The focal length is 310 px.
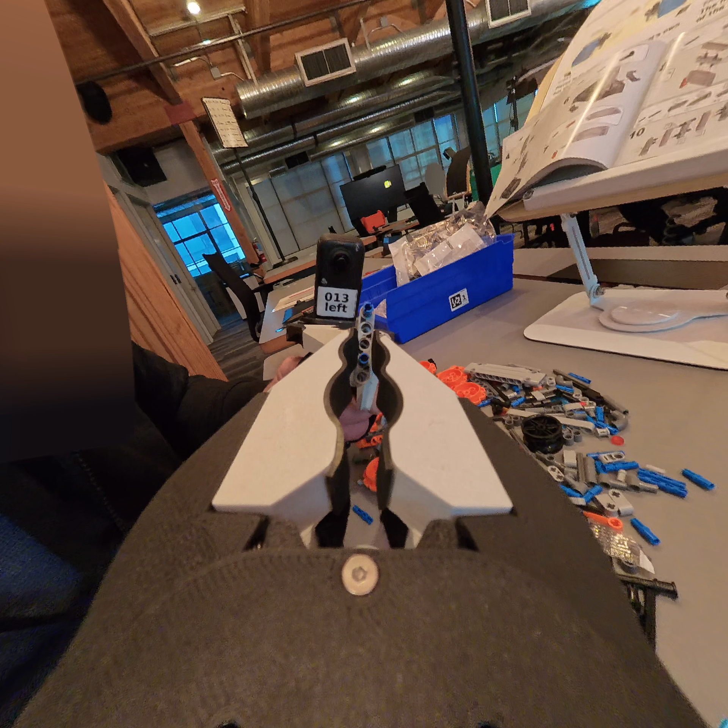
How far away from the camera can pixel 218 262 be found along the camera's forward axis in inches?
84.88

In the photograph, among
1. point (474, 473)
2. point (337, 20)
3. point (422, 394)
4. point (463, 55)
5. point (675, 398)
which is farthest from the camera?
point (337, 20)

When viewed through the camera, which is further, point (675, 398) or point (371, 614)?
point (675, 398)

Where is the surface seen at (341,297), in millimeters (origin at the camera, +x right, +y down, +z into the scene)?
(-23, -67, 308)

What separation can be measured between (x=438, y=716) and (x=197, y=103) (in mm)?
5832

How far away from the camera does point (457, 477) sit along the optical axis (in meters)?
0.07

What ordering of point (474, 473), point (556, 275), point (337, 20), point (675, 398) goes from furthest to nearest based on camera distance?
point (337, 20), point (556, 275), point (675, 398), point (474, 473)

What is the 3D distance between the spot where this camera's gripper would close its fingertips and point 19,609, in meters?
0.23

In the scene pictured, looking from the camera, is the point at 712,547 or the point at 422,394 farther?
the point at 712,547

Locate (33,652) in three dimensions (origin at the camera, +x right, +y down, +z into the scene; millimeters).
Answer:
(-171, 149, 158)

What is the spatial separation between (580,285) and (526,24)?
6.46 metres

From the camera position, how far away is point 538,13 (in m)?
4.29

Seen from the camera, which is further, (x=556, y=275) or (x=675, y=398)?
(x=556, y=275)

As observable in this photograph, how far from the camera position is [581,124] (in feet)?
1.01

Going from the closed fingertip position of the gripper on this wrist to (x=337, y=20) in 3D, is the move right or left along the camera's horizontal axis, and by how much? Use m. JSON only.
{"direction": "left", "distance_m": 0.350}

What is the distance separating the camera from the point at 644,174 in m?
0.27

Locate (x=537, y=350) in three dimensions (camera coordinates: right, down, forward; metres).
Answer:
(0.225, -0.018, 0.396)

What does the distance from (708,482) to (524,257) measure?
698mm

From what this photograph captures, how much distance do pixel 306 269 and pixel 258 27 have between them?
3.27m

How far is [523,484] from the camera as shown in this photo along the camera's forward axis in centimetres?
6.8

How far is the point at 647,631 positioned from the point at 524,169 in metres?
0.44

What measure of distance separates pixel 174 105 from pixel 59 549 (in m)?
5.69

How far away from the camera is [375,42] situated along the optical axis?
3.95 m

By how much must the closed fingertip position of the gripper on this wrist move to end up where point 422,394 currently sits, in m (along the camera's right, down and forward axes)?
(0.018, 0.024, -0.058)

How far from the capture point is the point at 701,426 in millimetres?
233

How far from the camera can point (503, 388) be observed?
0.35m

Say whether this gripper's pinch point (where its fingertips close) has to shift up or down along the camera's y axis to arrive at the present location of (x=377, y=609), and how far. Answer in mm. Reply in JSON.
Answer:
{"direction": "down", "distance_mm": 51}
